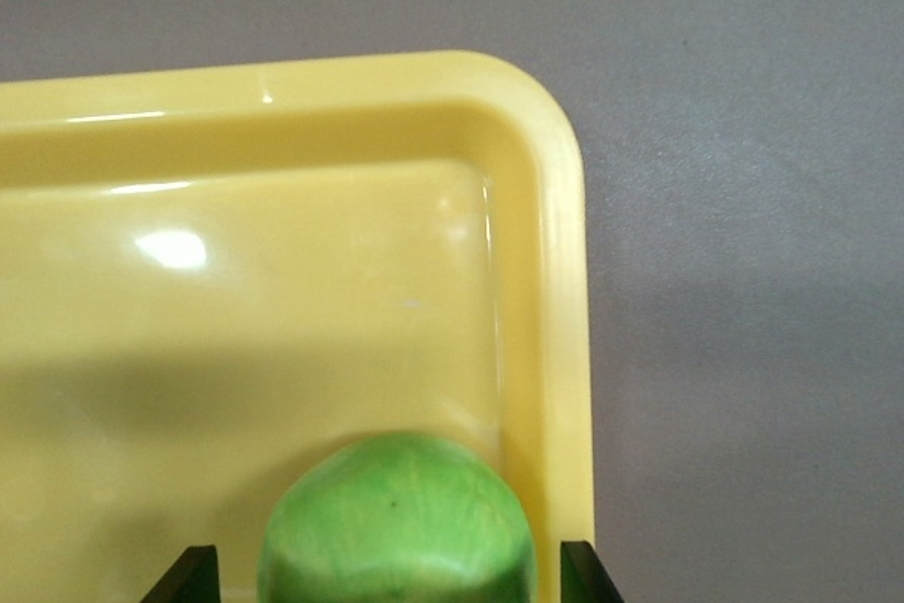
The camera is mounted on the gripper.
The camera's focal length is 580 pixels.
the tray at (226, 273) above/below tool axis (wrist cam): 7.9 cm up.
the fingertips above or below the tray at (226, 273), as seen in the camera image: Below.
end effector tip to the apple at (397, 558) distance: 3.1 cm.
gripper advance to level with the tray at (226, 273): 4.0 cm.
